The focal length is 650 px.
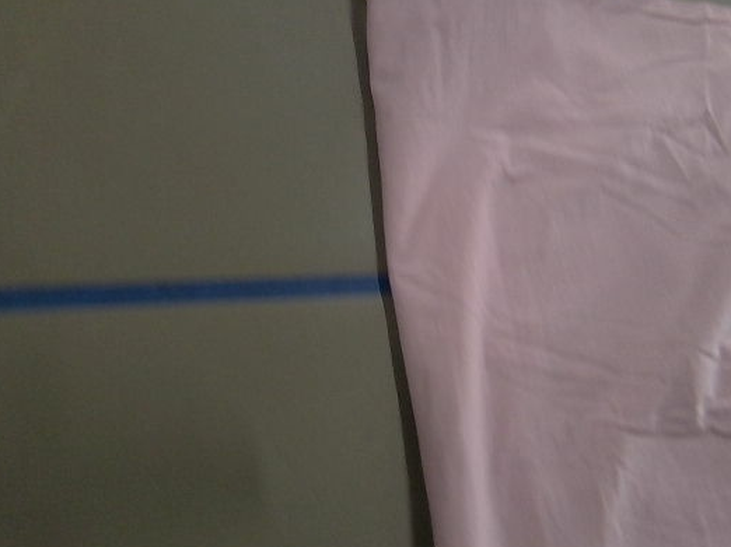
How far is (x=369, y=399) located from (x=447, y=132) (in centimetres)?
14.0

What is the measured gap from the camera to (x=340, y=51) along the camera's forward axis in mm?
325

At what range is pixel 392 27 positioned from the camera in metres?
0.340

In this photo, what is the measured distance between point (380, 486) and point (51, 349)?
0.437 ft

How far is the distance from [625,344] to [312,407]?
153 millimetres

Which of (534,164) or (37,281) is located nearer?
(37,281)

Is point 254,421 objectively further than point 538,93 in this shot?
No

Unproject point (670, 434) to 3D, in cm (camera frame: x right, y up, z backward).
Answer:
(13.9, -7.4, -29.5)

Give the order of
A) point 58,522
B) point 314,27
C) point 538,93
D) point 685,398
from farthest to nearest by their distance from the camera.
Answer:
point 538,93, point 314,27, point 685,398, point 58,522

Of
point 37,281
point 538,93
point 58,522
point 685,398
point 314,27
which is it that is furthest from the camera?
point 538,93

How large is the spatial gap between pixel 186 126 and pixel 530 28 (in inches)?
7.94

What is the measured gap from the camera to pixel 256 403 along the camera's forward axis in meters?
0.251

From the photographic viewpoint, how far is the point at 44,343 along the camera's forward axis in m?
0.239

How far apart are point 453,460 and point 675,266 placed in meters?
0.162

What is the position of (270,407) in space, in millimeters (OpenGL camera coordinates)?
(-36, -52, -252)

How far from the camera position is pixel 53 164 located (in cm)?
26.5

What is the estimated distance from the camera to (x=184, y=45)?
30.2 cm

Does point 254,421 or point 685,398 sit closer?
point 254,421

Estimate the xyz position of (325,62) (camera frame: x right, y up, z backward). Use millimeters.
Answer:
(-19, 103, -320)

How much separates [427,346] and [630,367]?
101 mm

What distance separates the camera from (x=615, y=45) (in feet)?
1.247

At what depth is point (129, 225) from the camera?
0.264 metres

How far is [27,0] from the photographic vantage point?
0.949 feet
